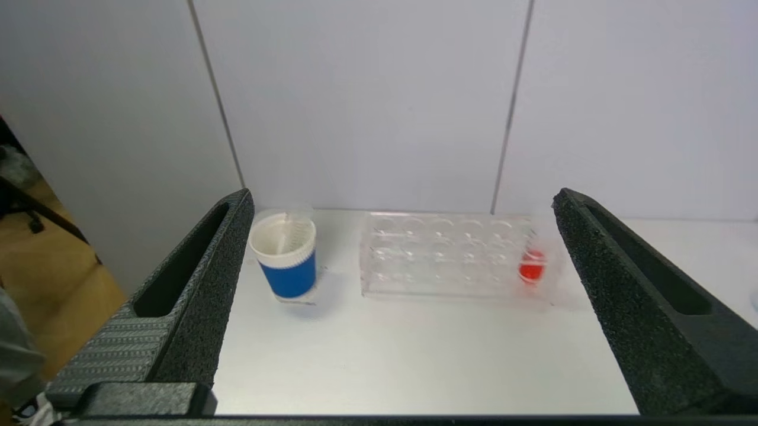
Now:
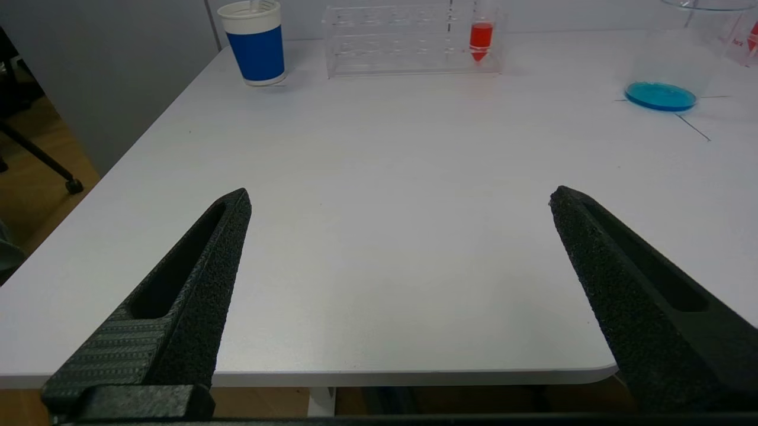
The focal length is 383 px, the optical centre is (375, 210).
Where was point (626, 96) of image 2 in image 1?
hidden
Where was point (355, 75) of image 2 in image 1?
[391, 292]
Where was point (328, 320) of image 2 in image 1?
out of view
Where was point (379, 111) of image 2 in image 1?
[418, 376]
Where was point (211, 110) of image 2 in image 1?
[237, 348]
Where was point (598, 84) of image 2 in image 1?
hidden
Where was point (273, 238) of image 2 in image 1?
out of view
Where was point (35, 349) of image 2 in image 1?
out of view
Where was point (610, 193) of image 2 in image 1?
out of view
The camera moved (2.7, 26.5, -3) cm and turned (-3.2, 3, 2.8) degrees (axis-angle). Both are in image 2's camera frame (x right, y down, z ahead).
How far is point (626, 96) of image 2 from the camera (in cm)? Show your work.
Same point in image 1: hidden, so can't triangulate
Estimated depth ≈ 43.4 cm
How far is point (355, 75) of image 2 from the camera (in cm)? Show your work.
Same point in image 1: (391, 292)
Lens distortion: small
With the camera's turn undone = (391, 292) rotated by (3.2, -3, -2.8) degrees = (374, 269)
Parallax in y = 269 - 75 = 194 px
Pixels from centre = 269 - 210 = 59 px
Depth = (focal length · move down - pixels from centre · move ahead) / parallax = (383 · 26.5 - 59 · (-3)) / 194 = (10149.5 - (-177)) / 194 = 10326.5 / 194 = 53.2 cm
